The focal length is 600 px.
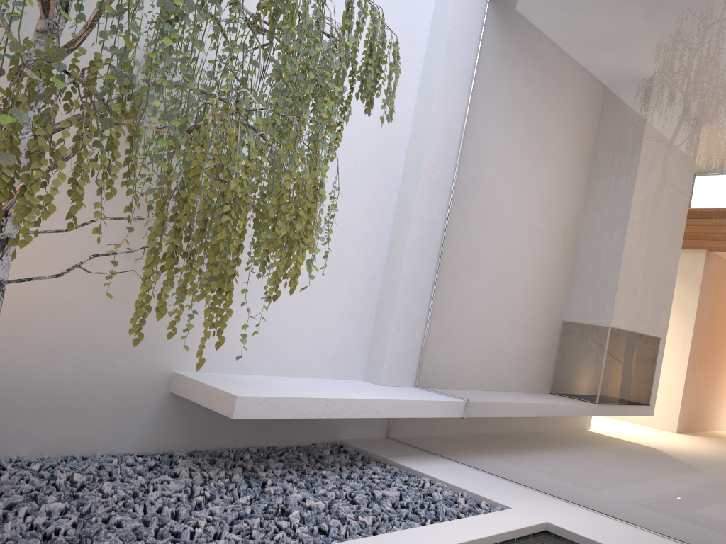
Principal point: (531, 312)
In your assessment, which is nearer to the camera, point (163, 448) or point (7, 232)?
point (7, 232)

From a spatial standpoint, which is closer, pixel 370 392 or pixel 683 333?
pixel 683 333

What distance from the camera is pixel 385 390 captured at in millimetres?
3606

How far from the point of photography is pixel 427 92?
3.96m

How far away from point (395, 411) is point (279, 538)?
46.1 inches

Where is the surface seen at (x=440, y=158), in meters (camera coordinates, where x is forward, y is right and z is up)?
(3.99, -0.62, 1.03)

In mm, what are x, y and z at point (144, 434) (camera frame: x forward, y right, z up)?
(2948, -1900, -605)

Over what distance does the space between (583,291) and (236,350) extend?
75.9 inches

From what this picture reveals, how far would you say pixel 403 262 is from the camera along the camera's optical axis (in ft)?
12.6

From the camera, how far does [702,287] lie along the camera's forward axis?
9.53 ft

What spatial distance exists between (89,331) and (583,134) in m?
2.67

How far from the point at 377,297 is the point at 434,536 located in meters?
1.98

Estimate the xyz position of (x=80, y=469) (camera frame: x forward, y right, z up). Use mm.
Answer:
(2553, -1916, -673)

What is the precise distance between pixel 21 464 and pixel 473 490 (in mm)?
1973

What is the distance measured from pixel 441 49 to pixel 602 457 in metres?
2.82

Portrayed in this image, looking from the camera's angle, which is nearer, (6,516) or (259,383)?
(6,516)

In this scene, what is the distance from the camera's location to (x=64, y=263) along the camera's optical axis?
8.61 feet

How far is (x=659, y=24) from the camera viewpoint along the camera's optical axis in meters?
3.27

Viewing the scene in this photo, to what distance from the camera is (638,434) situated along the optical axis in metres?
3.00

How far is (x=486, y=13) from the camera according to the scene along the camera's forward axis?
416 centimetres

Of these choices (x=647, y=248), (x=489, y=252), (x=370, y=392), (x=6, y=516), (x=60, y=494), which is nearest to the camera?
(x=6, y=516)

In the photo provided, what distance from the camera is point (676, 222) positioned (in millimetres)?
3037

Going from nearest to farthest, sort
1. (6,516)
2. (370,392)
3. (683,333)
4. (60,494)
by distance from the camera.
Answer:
(6,516) → (60,494) → (683,333) → (370,392)
